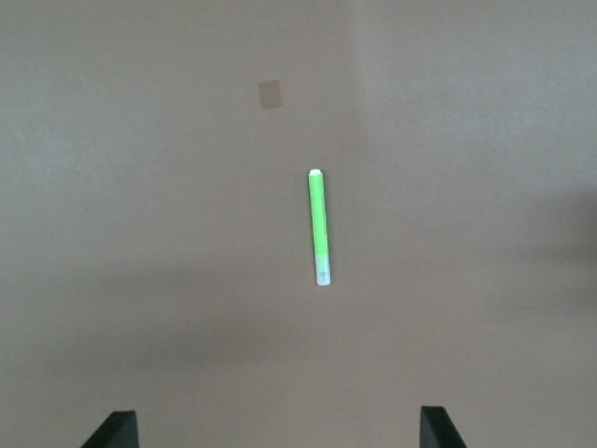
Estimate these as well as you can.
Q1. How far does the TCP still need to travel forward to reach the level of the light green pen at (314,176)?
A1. about 15.0 inches

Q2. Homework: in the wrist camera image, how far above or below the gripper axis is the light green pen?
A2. 3.8 inches up

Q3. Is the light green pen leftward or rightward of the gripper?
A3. right

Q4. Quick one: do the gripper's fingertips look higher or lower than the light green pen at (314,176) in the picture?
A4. lower

